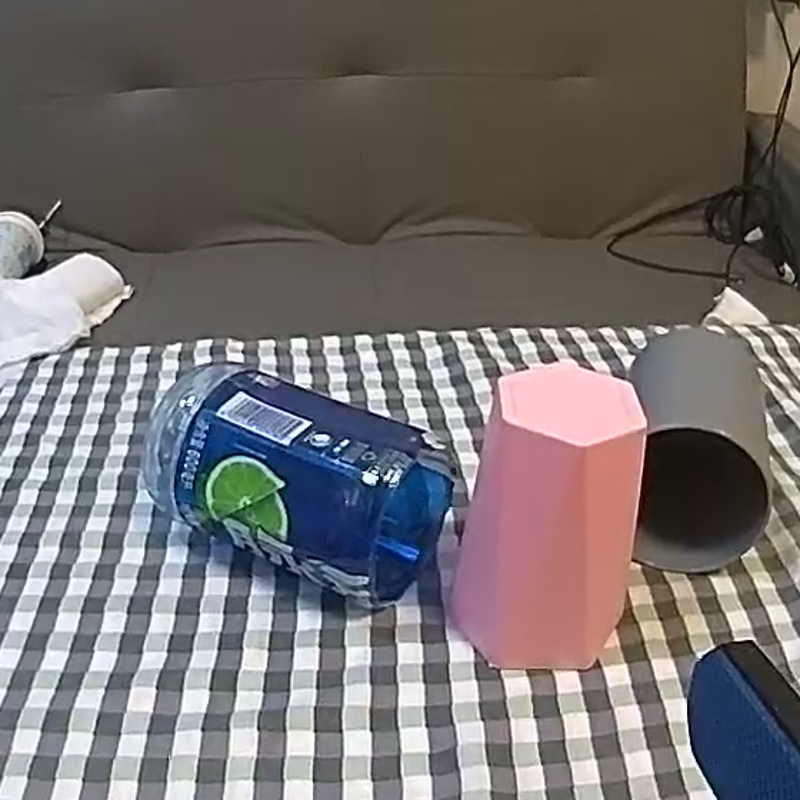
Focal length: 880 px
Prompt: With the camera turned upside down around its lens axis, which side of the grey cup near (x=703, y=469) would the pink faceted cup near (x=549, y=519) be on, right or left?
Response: right

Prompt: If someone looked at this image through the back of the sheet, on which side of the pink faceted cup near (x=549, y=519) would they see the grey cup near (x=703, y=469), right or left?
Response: left

